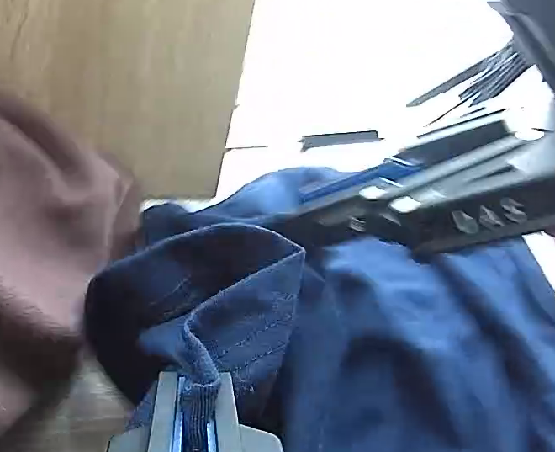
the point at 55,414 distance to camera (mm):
184
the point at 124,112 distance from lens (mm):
313
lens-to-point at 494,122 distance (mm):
194
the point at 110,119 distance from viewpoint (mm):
312
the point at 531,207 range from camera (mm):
171
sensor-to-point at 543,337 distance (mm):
249
